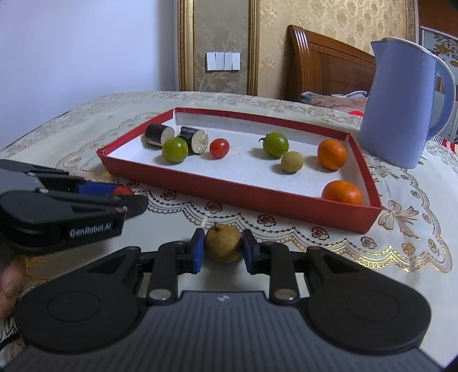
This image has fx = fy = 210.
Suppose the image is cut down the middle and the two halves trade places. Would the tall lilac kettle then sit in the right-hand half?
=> no
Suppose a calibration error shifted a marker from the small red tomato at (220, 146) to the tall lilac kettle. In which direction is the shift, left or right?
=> right
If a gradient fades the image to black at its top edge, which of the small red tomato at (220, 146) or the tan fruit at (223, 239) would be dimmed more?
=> the small red tomato
